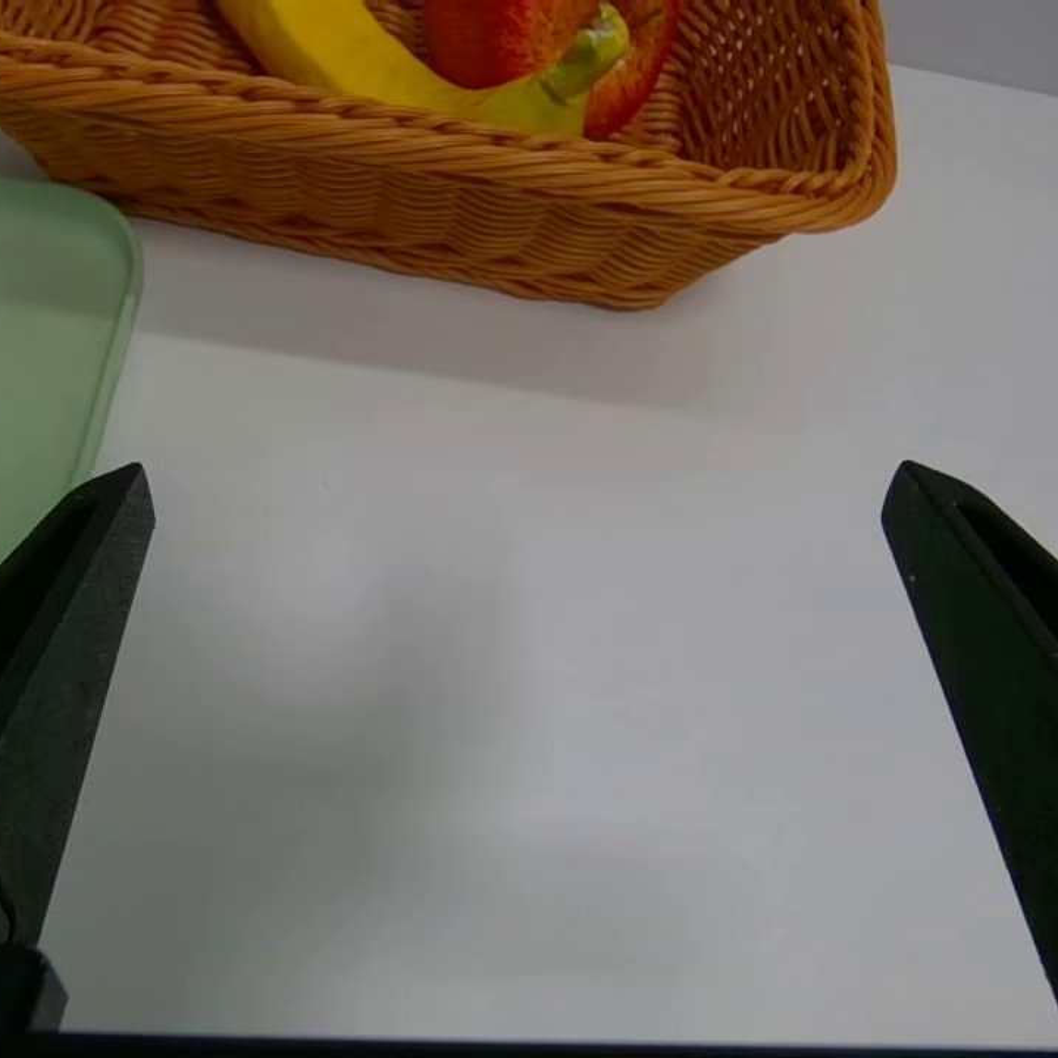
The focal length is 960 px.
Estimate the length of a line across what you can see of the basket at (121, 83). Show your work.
Actual size ~ 26.0 cm
Edges: (31, 154), (894, 154)
Size in the image = 894 - 31 = 863 px
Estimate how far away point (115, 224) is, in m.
0.316
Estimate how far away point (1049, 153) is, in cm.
42.3
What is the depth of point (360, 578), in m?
0.285
